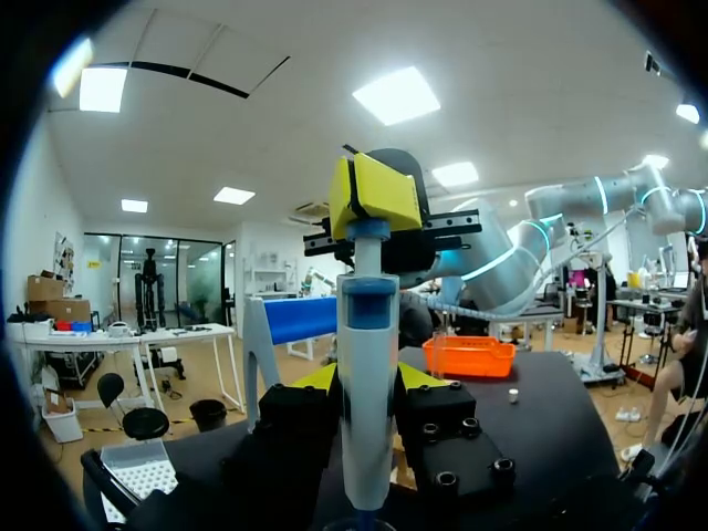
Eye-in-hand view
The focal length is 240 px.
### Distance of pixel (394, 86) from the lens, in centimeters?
140.4 cm

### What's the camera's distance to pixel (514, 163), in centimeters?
255.6 cm

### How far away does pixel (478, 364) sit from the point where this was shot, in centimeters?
59.9 cm

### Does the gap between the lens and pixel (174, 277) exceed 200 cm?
yes

